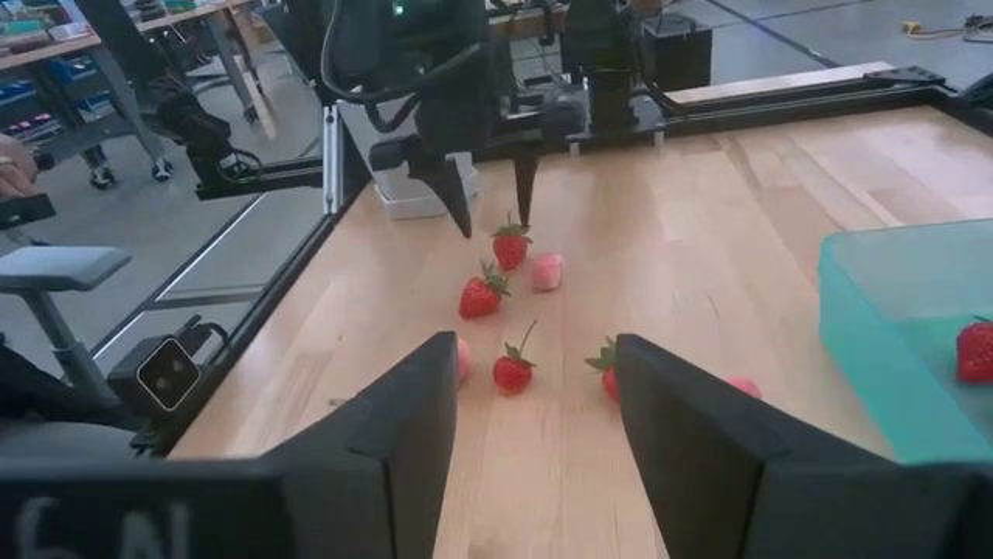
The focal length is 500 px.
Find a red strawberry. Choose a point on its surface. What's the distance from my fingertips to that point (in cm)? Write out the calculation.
Where the fingertips would meet: at (544, 364), depth ~ 10.9 cm
Red strawberry: at (484, 289), depth ~ 41.7 cm
Forward = object depth - fingertip depth = 41.7 - 10.9 = 30.8 cm
Right of the fingertips ~ -2.0 cm
Down from the fingertips ~ -1.0 cm
Distance = sqrt(forward**2 + right**2 + down**2) = sqrt(30.8**2 + (-2.0)**2 + (-1.0)**2) = 30.9 cm
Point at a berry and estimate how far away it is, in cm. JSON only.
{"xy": [512, 367], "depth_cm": 34.6}
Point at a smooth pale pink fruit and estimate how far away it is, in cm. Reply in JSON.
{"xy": [550, 263], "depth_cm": 43.0}
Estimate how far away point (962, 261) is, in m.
0.298
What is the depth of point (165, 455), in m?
0.364
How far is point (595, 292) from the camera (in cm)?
42.4
